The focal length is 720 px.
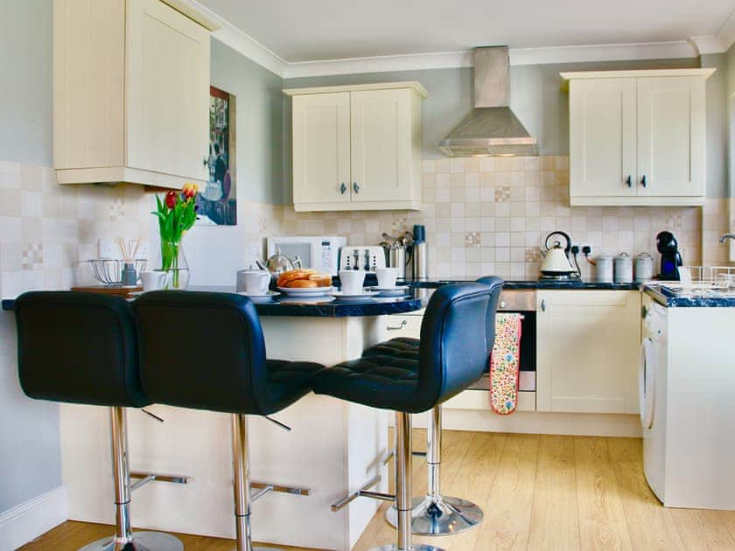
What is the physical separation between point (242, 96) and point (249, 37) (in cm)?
36

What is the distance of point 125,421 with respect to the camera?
2.39 metres

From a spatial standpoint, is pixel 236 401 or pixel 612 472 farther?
pixel 612 472

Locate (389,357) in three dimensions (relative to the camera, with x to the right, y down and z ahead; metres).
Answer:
(0.07, 0.27, 2.38)

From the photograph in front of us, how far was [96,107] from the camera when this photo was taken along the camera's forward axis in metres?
2.80

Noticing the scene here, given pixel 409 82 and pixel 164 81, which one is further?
pixel 409 82

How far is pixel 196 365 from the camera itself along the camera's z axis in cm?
196

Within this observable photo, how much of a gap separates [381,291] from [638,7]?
2.41 m

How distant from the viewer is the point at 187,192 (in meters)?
3.03

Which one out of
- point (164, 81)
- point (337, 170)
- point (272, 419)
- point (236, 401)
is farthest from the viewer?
point (337, 170)

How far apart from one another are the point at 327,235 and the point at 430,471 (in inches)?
99.2

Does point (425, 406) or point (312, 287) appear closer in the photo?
point (425, 406)

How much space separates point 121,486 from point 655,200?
133 inches

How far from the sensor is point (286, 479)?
2566 mm

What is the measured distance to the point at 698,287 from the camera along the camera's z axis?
120 inches

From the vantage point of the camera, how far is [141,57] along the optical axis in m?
2.85

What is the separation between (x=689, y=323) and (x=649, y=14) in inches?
78.0

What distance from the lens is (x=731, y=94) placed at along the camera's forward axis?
14.1ft

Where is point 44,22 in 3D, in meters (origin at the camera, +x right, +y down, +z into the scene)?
(-1.25, -0.98, 2.80)

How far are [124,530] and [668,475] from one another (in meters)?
2.09

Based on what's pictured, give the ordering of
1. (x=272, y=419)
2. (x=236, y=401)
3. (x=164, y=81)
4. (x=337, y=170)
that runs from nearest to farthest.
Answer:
1. (x=236, y=401)
2. (x=272, y=419)
3. (x=164, y=81)
4. (x=337, y=170)

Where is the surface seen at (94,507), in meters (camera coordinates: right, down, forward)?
(-1.07, 0.91, 2.82)

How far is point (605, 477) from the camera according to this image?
336cm
